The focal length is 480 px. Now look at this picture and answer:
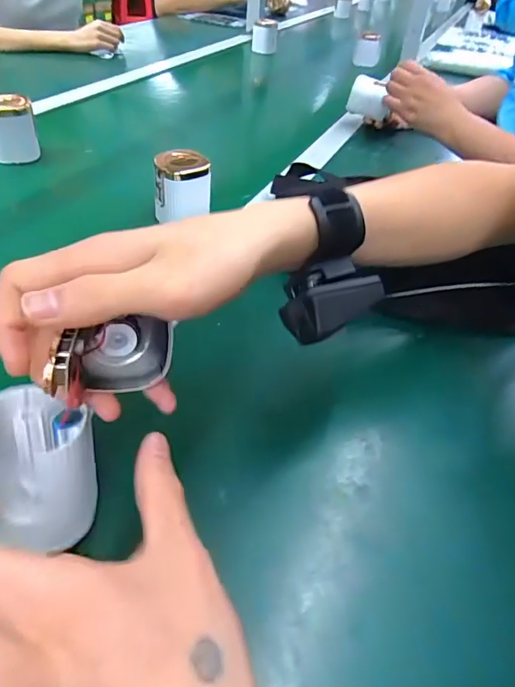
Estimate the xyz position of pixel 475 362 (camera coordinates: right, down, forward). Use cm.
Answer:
(18.6, 1.0, 42.1)

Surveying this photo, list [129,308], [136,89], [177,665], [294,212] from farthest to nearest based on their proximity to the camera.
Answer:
[136,89], [294,212], [129,308], [177,665]

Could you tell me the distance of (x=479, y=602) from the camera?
30.1 cm

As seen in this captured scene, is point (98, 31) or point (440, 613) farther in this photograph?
point (98, 31)

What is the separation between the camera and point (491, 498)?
0.334 m

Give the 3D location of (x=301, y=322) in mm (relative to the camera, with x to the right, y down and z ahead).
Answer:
(26, -16, 281)

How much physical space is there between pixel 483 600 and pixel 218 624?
0.175 metres

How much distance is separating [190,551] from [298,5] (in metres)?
1.900

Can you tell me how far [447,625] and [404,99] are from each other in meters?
0.600

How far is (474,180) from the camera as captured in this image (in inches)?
12.60

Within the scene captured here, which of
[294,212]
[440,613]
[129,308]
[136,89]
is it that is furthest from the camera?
[136,89]

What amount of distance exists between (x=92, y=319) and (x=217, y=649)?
12.9 cm

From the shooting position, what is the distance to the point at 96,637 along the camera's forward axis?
18.7 centimetres

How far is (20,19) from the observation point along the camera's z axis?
40.27 inches

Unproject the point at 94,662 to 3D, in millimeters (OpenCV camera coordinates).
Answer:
(-55, 102, 185)

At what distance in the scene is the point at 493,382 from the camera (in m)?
0.413

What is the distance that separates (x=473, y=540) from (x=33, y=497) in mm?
255

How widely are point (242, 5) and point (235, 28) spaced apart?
0.245 meters

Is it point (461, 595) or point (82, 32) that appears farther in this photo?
point (82, 32)

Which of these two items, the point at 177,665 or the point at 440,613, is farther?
the point at 440,613

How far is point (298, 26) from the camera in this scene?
4.496ft

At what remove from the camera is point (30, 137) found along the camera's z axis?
0.563 metres

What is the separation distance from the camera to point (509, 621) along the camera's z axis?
29.2 centimetres
